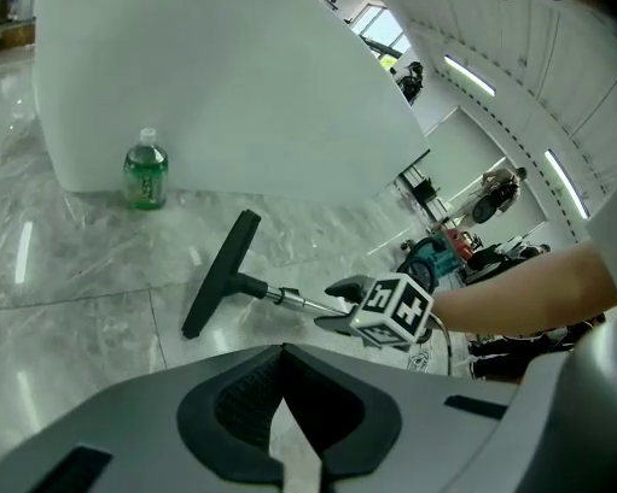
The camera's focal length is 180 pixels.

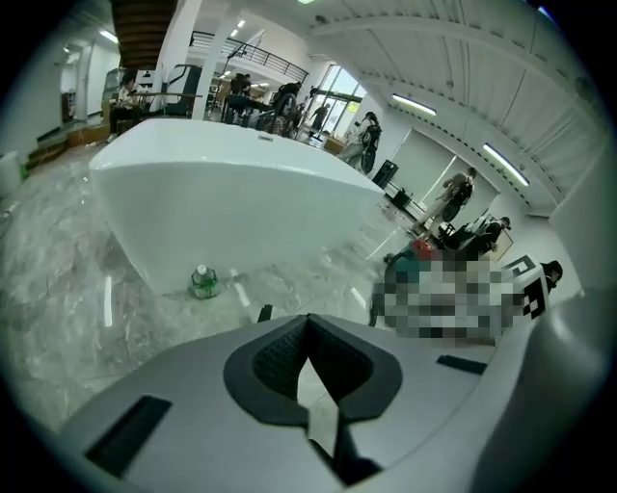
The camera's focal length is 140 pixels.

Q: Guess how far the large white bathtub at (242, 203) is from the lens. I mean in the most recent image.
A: 18 in.
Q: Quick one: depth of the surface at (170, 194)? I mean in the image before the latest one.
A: 17 in.
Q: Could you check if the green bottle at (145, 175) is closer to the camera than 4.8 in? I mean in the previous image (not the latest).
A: No.
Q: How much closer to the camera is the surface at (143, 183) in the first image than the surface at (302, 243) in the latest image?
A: 23 in.
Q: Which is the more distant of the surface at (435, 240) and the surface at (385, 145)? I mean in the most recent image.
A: The surface at (385, 145).
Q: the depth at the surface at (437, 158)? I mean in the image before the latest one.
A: 158 in.
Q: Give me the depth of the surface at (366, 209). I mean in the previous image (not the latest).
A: 53 in.
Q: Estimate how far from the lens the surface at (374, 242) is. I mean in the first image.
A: 44 in.
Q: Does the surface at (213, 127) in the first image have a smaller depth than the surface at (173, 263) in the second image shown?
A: Yes.
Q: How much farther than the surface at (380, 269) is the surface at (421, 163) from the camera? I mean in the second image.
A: 87 in.
